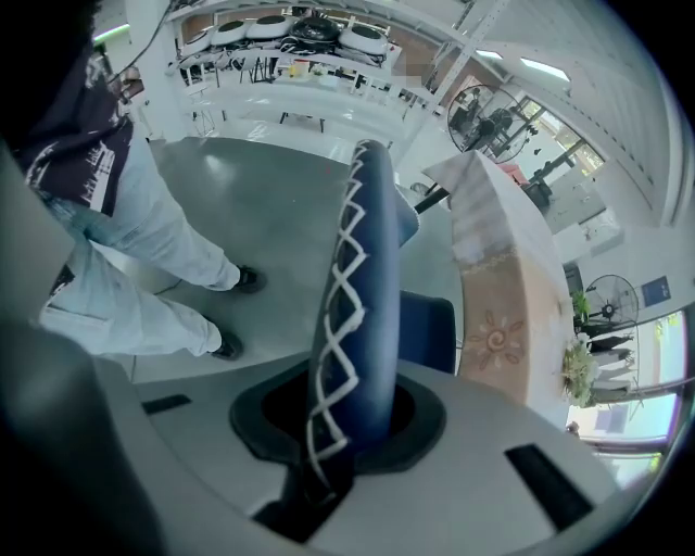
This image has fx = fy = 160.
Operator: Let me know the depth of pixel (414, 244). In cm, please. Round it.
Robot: Around 114 cm.
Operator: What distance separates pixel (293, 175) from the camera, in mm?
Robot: The depth is 1042 mm.
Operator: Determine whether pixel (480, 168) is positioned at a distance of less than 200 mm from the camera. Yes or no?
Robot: no
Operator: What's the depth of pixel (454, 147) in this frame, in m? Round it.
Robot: Roughly 2.86 m from the viewpoint.
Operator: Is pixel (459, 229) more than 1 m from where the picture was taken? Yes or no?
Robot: no
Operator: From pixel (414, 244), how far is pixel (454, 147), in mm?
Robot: Roughly 3835 mm in a straight line.
